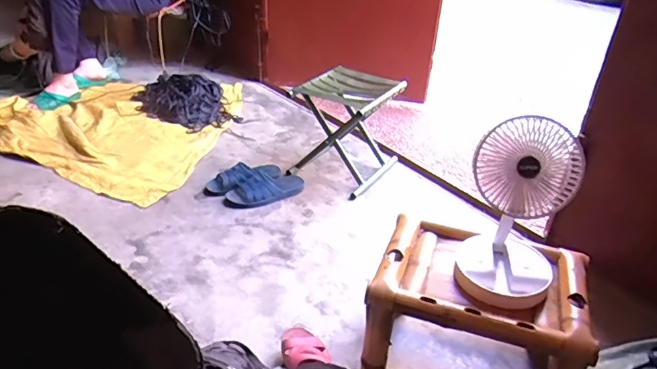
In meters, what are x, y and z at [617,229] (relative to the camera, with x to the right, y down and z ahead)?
(0.859, 0.135, 1.445)

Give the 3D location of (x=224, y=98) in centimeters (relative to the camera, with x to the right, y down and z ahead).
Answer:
(-45.4, -37.3, 211.1)

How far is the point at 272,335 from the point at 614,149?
36.43 inches

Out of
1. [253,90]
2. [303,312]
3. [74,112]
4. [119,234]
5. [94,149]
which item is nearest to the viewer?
[303,312]

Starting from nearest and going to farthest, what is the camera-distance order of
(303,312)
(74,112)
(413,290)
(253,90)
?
(413,290)
(303,312)
(74,112)
(253,90)

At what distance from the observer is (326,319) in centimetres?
110.0

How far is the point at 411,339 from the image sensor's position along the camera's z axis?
106.0 centimetres

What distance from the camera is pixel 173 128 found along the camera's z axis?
189.4cm

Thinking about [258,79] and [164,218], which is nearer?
[164,218]

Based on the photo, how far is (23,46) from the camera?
2.027 meters

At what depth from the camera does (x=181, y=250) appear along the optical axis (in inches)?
50.60

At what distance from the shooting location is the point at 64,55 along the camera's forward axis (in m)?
1.998

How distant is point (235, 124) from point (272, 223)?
69.2 cm

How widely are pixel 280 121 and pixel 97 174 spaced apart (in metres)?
0.739

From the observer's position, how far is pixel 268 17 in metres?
2.184

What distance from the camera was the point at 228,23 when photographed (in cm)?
231.3

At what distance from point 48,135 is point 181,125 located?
0.468 metres

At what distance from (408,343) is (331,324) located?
17.4 centimetres

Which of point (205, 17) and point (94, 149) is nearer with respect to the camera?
point (94, 149)

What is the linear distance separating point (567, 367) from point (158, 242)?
1010mm

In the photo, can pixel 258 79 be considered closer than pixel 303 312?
No

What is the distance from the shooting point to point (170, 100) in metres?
1.999

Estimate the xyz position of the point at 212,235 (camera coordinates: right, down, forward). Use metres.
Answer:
(-0.323, 0.141, 1.352)
